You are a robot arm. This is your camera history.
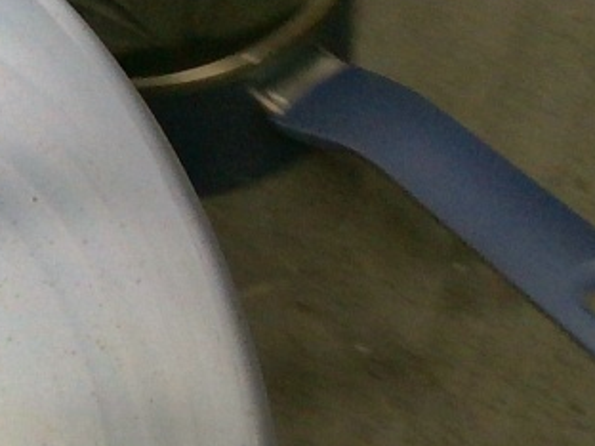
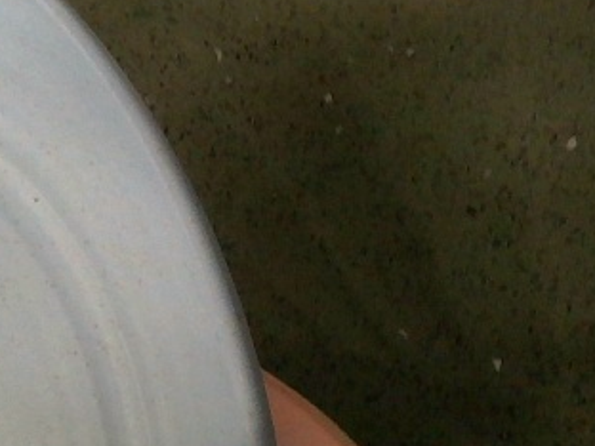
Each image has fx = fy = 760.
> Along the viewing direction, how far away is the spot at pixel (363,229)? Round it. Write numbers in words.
Twenty-four centimetres
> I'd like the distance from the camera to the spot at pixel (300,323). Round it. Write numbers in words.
Twenty-three centimetres
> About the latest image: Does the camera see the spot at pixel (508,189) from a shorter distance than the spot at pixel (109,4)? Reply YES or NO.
YES
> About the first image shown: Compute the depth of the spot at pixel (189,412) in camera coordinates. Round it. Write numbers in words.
Eleven centimetres
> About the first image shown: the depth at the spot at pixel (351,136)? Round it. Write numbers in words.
Twenty-eight centimetres
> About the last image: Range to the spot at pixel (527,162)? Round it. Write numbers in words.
Twenty-three centimetres
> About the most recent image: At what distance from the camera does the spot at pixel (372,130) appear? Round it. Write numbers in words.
Twenty-five centimetres
